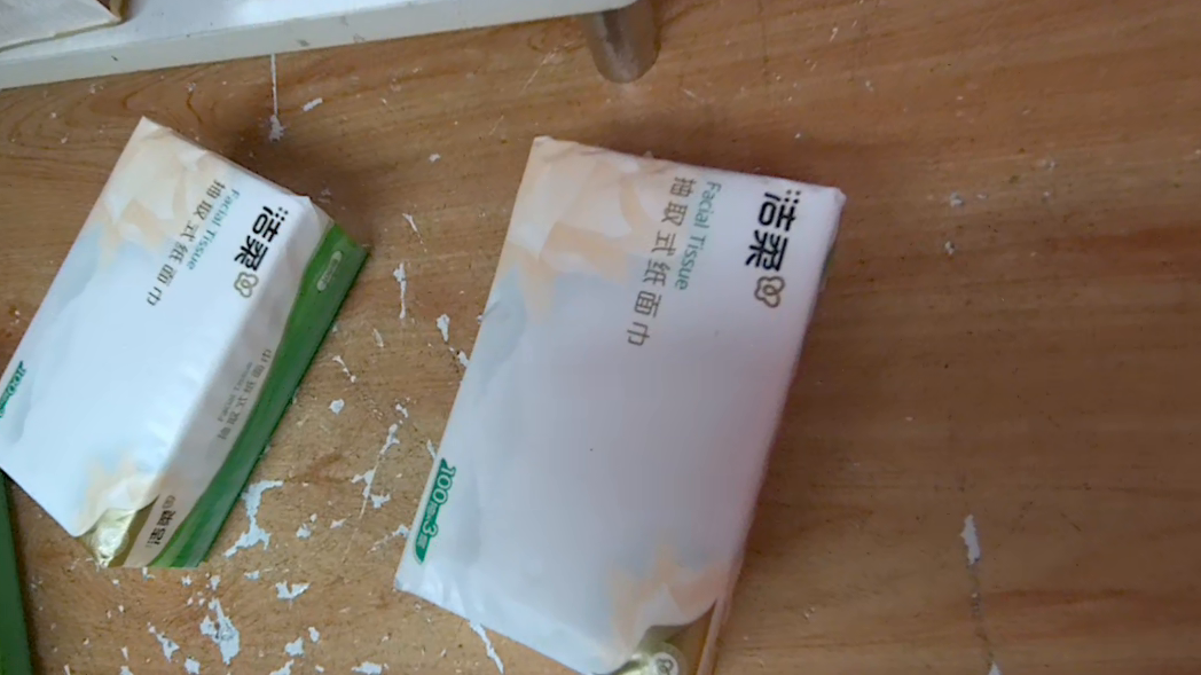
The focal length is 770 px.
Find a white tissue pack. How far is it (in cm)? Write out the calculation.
Location: (579, 526)
Endpoints: (545, 655), (684, 165)
Apparent size = √((684 − 545)² + (655 − 165)²) = 509 px
Physical size ≈ 12.9 cm
Depth = focal length × physical size ÷ apparent size = 770 × 12.9 ÷ 509 = 19.5 cm
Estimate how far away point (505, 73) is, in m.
0.310
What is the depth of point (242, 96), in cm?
35.7
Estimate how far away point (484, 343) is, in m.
0.226
